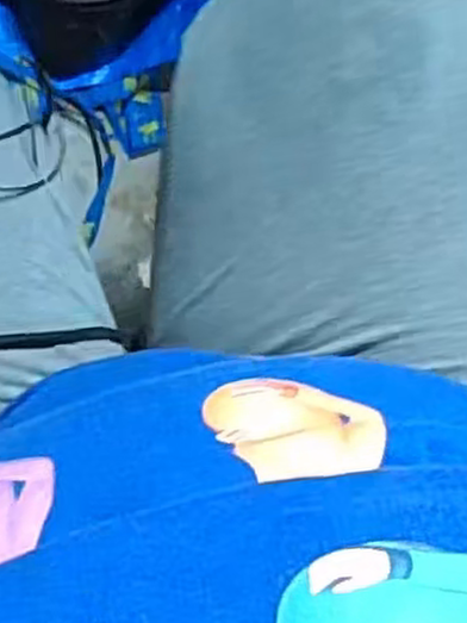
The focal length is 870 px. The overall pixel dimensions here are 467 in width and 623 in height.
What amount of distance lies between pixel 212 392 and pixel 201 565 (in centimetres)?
8.9

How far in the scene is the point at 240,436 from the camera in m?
0.260

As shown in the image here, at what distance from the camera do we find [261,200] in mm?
409

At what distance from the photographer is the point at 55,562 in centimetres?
21.0

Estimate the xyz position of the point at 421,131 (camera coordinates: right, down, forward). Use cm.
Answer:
(8.2, -8.0, 39.5)

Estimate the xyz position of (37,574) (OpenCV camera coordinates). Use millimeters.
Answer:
(-47, 63, 206)

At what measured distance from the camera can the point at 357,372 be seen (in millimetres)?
299

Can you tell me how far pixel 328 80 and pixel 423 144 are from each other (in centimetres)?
5.1

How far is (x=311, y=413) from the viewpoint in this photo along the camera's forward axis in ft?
0.880

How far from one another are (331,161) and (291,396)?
15.4 centimetres

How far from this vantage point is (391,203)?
0.393 meters

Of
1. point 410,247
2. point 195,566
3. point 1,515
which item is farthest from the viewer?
point 410,247

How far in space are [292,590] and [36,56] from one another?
0.659 metres

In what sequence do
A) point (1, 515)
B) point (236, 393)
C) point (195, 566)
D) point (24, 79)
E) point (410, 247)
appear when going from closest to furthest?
point (195, 566) → point (1, 515) → point (236, 393) → point (410, 247) → point (24, 79)

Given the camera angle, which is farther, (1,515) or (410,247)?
(410,247)

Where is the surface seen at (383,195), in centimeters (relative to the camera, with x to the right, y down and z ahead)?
(6.5, -5.1, 39.3)

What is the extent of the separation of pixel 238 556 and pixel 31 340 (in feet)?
0.707

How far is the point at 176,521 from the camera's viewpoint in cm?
21.2

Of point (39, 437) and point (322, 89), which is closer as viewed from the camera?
point (39, 437)

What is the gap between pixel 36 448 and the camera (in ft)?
0.890

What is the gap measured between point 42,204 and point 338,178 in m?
0.139

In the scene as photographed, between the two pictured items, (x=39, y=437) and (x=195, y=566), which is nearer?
(x=195, y=566)

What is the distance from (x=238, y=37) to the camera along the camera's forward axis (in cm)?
41.3
